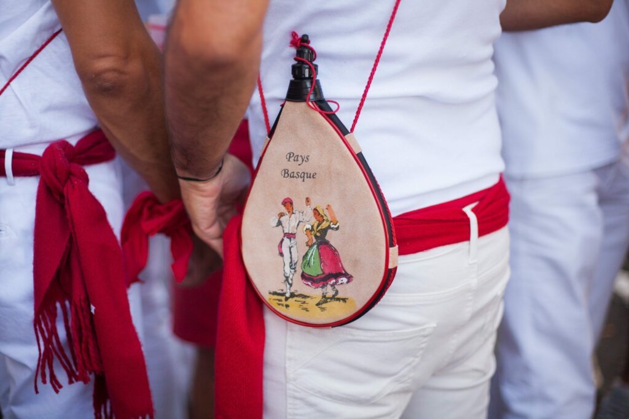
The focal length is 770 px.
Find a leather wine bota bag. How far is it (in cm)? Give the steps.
Position in the image: (316, 216)
Endpoints: (306, 37), (329, 324)
Apparent size = sqrt((329 - 306)^2 + (324 - 37)^2) = 288 px
Actual size: about 29.5 cm
Distance = focal length * actual size / apparent size = 770 * 29.5 / 288 = 78.9 cm
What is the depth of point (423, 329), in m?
0.826
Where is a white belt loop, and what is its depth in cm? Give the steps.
Position in the image: (472, 232)
Endpoints: (471, 204), (474, 262)
Apparent size = sqrt((474 - 471)^2 + (262 - 204)^2) = 58 px
Actual size: about 6.4 cm
Distance = focal length * actual size / apparent size = 770 * 6.4 / 58 = 85.0 cm
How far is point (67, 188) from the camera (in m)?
0.875
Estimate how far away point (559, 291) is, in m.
1.163
